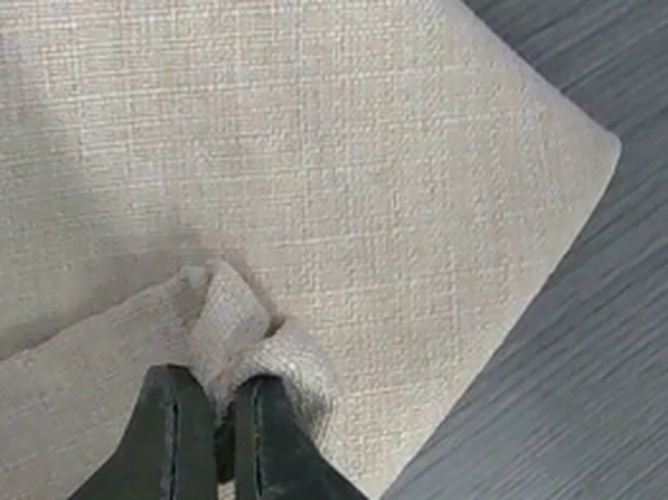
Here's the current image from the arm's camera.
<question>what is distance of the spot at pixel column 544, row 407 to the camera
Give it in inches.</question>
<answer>Around 8.7 in.</answer>
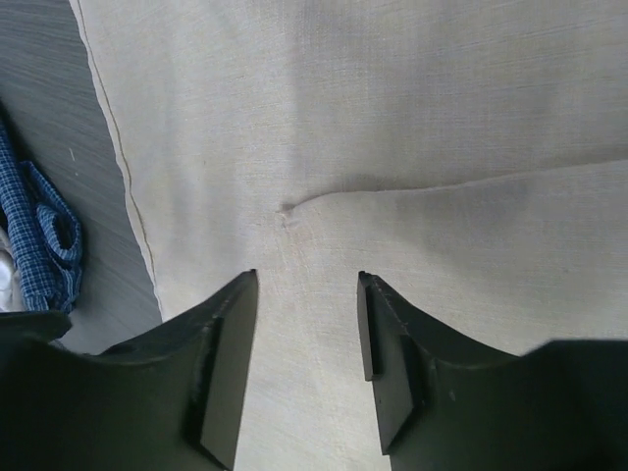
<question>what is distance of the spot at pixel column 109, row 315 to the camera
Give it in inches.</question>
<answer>Around 16.3 in.</answer>
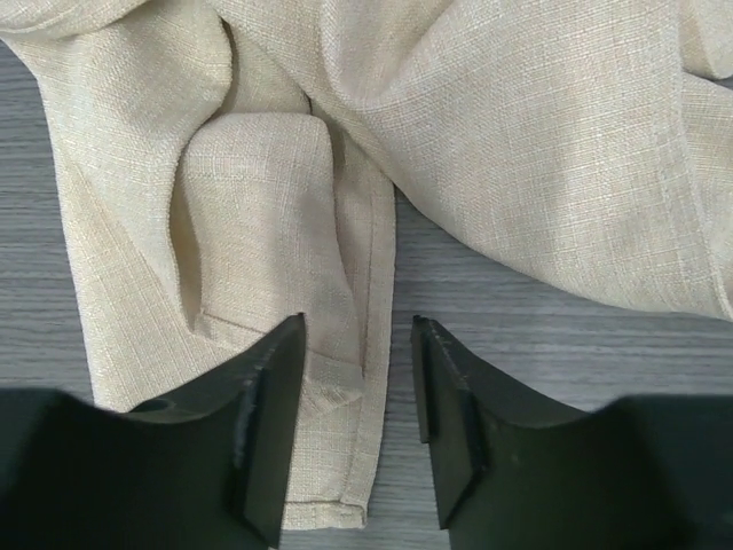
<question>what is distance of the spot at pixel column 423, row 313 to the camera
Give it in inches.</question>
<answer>Around 6.5 in.</answer>
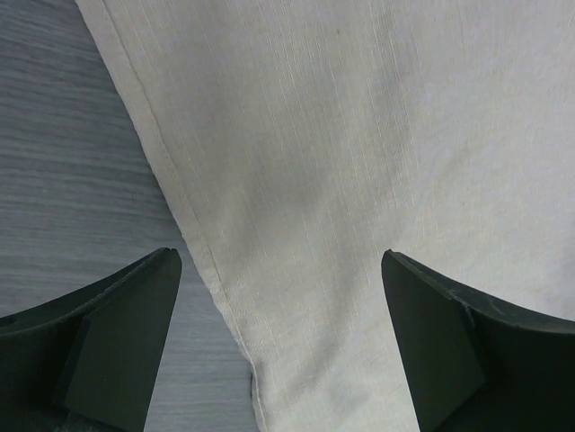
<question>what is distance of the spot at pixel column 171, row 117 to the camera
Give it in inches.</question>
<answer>Around 6.1 in.</answer>
